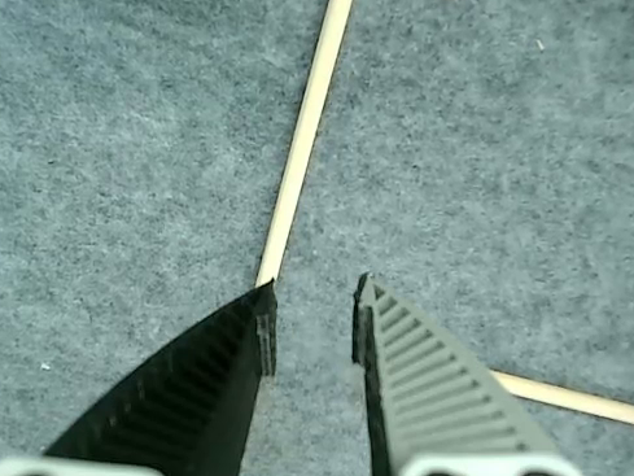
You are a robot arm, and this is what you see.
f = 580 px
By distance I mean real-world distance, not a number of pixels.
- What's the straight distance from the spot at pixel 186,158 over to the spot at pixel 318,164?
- 3.7 centimeters.
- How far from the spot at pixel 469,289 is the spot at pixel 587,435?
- 6.9 centimeters.
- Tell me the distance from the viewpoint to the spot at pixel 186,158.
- 16.2 centimeters.
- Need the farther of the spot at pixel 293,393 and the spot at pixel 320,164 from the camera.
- The spot at pixel 293,393.
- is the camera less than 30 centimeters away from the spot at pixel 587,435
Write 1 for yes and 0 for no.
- 1
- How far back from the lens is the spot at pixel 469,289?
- 17.8 centimeters.
